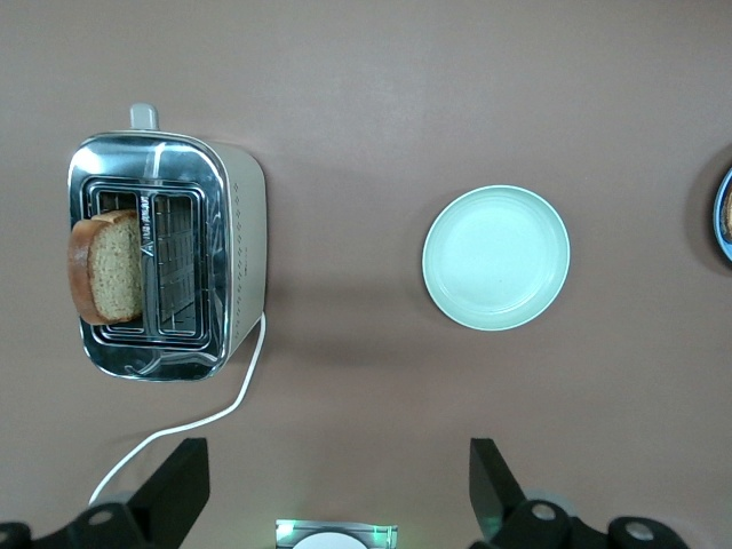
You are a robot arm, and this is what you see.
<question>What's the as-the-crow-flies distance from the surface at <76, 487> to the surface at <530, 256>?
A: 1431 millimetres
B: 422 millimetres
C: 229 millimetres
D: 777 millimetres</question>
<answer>D</answer>
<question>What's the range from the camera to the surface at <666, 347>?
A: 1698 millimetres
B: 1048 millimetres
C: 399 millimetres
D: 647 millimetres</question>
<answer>D</answer>
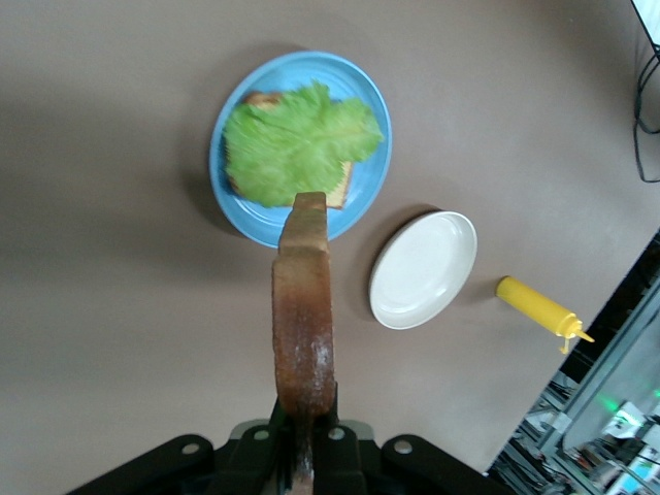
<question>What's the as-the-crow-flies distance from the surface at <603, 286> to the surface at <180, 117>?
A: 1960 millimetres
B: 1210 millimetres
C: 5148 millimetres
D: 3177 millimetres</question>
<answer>B</answer>
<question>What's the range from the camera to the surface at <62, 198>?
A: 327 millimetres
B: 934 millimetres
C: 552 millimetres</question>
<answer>A</answer>
